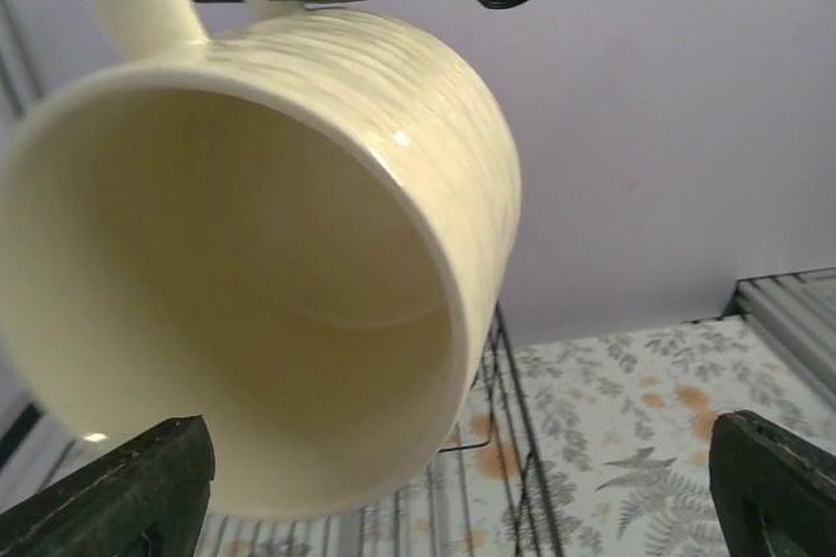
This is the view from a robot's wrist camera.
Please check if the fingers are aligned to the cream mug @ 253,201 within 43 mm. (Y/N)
N
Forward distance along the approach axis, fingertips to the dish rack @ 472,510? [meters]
~0.244 m
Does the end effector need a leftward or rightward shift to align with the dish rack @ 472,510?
right
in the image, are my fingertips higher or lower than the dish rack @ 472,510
higher
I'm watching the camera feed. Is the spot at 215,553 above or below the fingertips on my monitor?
below
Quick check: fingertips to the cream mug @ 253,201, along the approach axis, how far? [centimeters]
~7.2 cm
